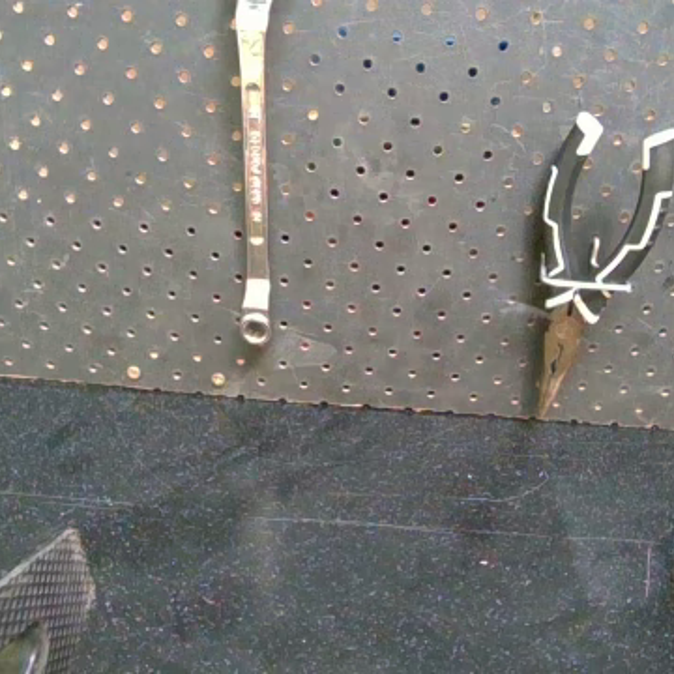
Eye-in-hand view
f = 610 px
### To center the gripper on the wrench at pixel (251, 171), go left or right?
left

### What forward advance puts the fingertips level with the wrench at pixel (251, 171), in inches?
9.4

